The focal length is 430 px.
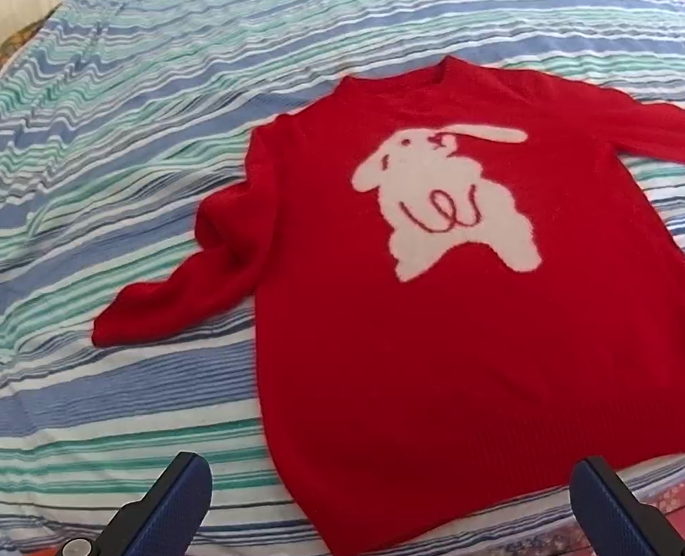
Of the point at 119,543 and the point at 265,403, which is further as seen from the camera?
the point at 265,403

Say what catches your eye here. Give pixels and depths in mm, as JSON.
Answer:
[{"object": "striped bed", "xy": [43, 207], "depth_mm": 550}]

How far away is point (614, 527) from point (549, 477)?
18.1cm

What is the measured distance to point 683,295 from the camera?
25.6 cm

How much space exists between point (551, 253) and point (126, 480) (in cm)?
37.9

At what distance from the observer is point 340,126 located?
1.566 ft

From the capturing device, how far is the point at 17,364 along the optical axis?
0.402 m

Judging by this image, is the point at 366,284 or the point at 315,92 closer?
the point at 366,284

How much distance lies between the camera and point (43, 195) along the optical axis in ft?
1.927

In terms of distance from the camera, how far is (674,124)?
37.0cm

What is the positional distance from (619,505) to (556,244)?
27.5 centimetres

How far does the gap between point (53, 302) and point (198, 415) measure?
28.6cm

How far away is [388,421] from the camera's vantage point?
266mm

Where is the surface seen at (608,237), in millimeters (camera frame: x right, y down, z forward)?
(214, -39, 306)

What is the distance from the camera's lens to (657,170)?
34.5 cm

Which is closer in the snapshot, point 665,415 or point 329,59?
point 665,415

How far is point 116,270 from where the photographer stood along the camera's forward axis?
1.438 ft

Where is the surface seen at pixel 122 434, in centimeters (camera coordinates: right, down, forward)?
(-18.5, 12.2, 30.9)
